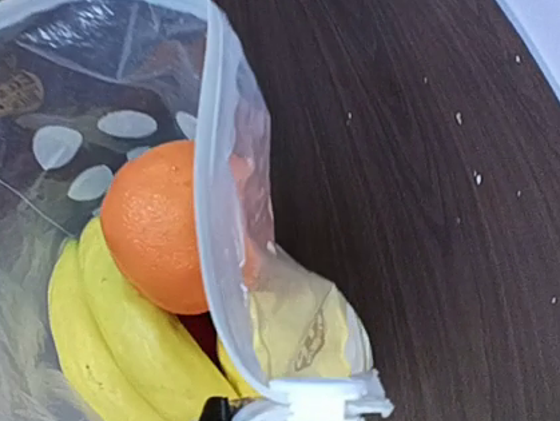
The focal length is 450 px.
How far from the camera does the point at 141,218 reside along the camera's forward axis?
0.539 ft

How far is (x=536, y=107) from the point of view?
47.4cm

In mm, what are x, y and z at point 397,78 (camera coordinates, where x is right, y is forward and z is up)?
(129, 465, 140)

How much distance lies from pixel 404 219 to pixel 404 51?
0.214m

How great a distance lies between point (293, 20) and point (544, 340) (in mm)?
424

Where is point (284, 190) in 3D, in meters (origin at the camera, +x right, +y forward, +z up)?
(0.003, 0.390, 0.017)

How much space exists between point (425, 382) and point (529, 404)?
10.4 cm

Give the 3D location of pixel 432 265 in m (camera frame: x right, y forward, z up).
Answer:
(0.130, 0.372, -0.048)

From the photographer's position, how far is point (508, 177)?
1.388 ft

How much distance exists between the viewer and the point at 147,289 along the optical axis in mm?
172

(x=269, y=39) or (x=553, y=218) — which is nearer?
(x=553, y=218)

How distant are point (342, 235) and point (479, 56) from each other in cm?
30.7

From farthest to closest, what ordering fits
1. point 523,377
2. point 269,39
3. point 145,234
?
point 269,39 → point 523,377 → point 145,234

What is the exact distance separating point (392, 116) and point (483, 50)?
0.190 m

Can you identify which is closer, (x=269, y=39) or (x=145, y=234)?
(x=145, y=234)

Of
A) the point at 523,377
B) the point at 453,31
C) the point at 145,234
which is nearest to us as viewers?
the point at 145,234

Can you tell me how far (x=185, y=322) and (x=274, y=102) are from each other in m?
0.282

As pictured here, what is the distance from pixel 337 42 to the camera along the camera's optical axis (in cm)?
47.9

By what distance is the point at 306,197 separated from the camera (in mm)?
390

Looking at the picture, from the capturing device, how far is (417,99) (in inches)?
17.87

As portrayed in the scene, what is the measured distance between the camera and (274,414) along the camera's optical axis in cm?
8.3

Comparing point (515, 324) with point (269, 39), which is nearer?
point (515, 324)

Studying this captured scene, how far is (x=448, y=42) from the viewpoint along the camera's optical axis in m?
0.503
